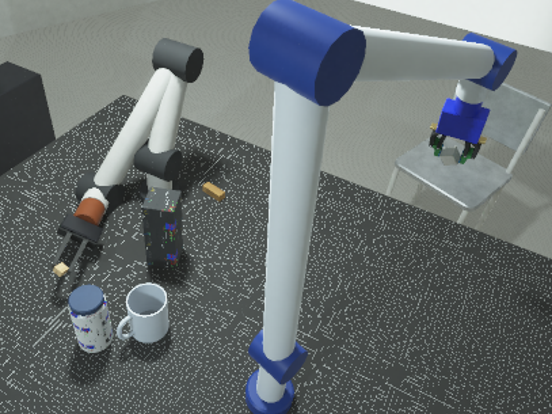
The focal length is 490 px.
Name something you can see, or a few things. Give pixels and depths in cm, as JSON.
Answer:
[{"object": "mug", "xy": [145, 304], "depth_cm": 108.4}, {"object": "box", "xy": [163, 227], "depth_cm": 109.8}, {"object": "jar", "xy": [90, 318], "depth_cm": 93.1}]

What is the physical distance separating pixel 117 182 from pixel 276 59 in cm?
95.2

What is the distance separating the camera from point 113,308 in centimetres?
109.8

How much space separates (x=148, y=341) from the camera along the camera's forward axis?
41.11 inches

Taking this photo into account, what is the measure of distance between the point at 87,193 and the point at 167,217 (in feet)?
1.010

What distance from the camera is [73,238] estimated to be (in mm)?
1143

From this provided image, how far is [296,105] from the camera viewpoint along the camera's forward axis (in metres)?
0.455

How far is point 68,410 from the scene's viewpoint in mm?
929

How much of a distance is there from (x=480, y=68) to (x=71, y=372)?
3.044 feet

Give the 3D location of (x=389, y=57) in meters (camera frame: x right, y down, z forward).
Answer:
(0.118, -0.155, 0.514)

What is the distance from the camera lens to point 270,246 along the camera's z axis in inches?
24.93

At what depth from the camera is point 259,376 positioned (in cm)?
92.1

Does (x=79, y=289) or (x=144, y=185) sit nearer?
(x=79, y=289)

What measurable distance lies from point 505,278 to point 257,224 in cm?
65.2

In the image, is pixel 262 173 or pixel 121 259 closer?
pixel 121 259

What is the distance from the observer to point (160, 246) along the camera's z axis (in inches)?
45.01

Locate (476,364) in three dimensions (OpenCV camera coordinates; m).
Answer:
(0.435, 0.341, 1.107)
